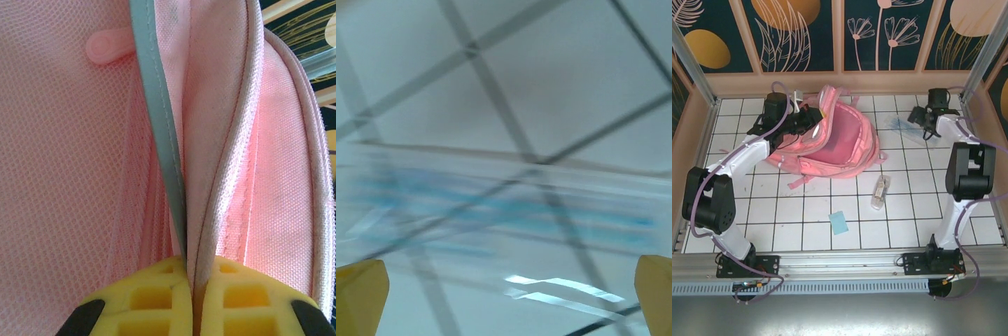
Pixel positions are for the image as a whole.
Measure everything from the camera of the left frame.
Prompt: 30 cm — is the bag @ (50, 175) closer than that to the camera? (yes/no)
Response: Yes.

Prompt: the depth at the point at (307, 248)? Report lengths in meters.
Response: 0.096 m.

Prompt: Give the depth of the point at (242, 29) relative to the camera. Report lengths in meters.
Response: 0.097 m.

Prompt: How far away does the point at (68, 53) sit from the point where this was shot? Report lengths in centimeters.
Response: 16.2 cm.

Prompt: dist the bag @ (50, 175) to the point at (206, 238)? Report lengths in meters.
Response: 0.099 m.

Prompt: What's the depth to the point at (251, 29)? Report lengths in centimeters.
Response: 9.5 cm.

